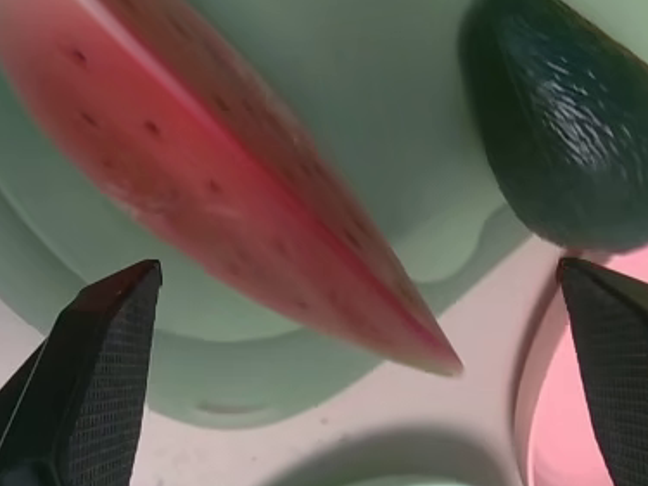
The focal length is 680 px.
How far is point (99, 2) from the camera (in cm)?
10.8
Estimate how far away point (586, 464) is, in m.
0.309
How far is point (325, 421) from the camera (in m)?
0.226
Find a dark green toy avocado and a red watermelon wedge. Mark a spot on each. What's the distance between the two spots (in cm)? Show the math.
Dark green toy avocado: at (588, 137), depth: about 19.2 cm
Red watermelon wedge: at (135, 87), depth: about 11.4 cm
Difference across the image: about 10.9 cm
Depth difference = 19.2 - 11.4 = 7.8 cm
Total distance = sqrt(difference across the image^2 + depth difference^2) = sqrt(10.9^2 + 7.8^2) = 13.4 cm
